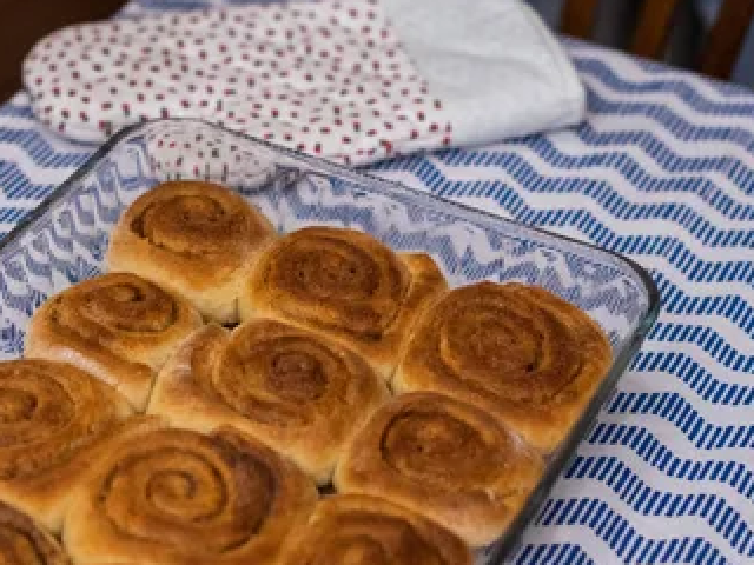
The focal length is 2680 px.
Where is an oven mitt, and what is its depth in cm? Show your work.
Pixel: (321, 69)
Endpoints: (24, 78), (571, 64)
Apparent size = √((571 − 24)² + (78 − 64)²) = 547 px
Actual size ≈ 26.4 cm
Depth = focal length × actual size ÷ apparent size = 2680 × 26.4 ÷ 547 = 129.3 cm
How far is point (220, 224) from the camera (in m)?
1.134
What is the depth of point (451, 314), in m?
1.090
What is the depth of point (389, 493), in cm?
102.1
